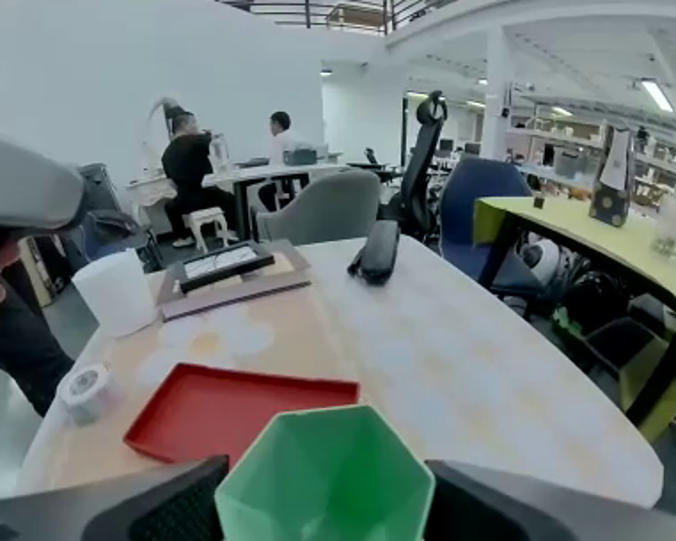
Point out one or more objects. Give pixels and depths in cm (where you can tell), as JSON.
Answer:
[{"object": "green hexagonal cup", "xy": [323, 508]}, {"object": "yellow-green table", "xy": [613, 245]}, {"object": "tray", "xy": [236, 412], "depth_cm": 20.4}]

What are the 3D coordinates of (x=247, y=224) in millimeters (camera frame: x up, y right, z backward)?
(248, -465, -1365)

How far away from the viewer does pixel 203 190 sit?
209.5 centimetres

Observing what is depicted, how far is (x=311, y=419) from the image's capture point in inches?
3.92

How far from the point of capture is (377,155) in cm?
529.0

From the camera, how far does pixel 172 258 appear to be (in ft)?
7.255

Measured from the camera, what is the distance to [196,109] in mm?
2342

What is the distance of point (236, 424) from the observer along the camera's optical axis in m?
0.193

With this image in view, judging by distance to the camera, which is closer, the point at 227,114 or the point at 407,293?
the point at 407,293

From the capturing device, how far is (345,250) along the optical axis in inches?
21.20

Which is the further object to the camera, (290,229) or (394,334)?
(290,229)

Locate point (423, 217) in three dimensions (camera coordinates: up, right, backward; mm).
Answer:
(302, 467, -1471)

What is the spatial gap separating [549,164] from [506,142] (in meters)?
0.541

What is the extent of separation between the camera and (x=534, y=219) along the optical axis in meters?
0.544

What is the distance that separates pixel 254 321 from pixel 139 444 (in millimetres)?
199

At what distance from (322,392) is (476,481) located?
0.571 feet

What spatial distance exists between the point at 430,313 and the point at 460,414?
0.156 m

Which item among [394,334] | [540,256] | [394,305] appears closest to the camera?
[394,334]
